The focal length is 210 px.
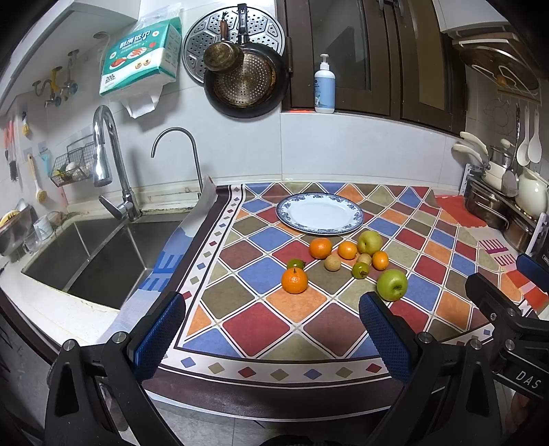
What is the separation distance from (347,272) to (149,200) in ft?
2.19

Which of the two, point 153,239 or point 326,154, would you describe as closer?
point 153,239

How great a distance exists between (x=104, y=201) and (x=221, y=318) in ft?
1.75

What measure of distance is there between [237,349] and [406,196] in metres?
0.65

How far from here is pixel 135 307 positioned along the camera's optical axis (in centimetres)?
28.5

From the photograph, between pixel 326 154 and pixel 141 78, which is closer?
pixel 141 78

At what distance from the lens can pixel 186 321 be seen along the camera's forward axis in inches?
10.50

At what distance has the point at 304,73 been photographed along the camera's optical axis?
1.631 ft

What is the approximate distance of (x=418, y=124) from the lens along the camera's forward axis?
0.54 metres

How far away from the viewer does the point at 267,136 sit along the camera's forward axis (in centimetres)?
55.5

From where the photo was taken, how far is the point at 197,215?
1.671 feet

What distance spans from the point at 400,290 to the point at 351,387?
15.5 centimetres

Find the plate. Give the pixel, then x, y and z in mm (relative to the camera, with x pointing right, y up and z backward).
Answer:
[319, 226], at (107, 14, -467)

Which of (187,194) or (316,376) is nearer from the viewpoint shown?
(316,376)

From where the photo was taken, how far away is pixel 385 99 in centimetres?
51.5

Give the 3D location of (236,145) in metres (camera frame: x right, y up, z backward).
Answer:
(-0.102, 0.255, -0.571)

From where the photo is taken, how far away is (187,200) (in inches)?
25.23

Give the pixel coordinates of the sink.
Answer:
(86,254)

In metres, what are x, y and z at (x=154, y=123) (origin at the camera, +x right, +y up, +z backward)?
(-0.368, 0.344, -0.521)
